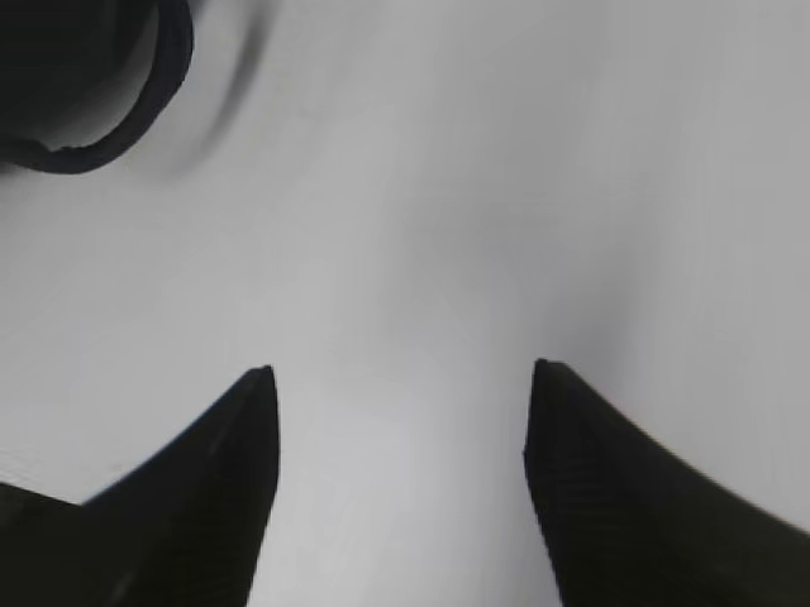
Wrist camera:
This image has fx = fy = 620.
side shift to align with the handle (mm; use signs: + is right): -94
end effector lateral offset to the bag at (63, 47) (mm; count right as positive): -155
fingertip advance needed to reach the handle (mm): 194
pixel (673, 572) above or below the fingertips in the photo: below
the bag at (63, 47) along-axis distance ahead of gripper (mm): 220
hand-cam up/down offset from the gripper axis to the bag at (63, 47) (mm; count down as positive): -51
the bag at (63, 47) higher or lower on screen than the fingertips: higher
